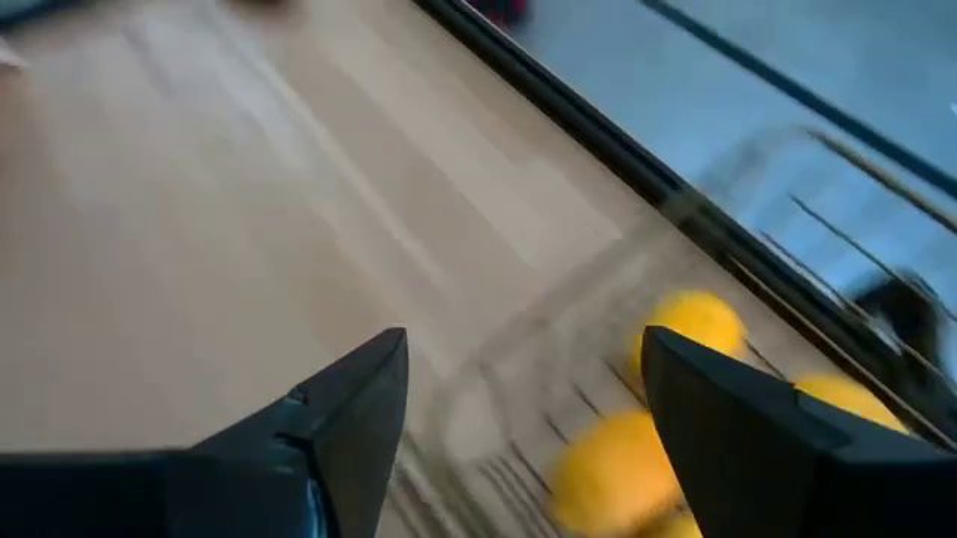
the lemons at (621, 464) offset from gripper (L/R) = right by 2.4 in
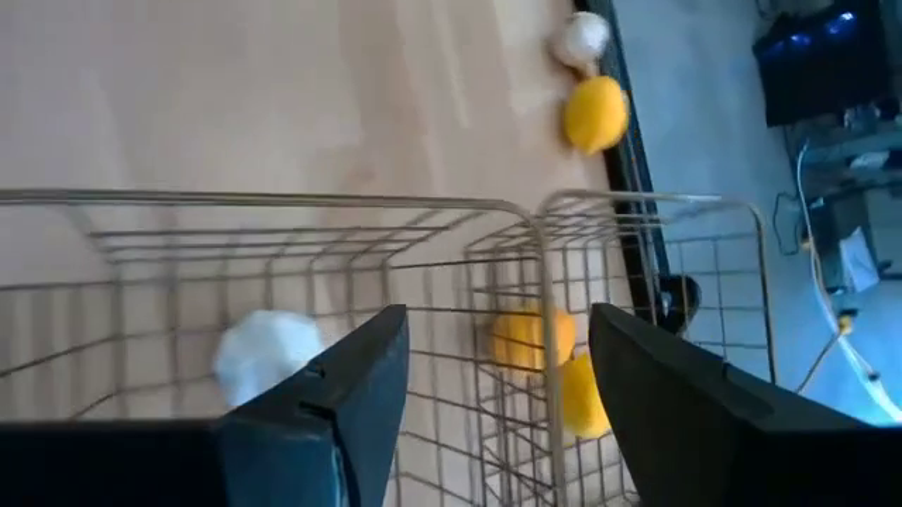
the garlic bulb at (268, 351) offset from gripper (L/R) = left by 4.2 in
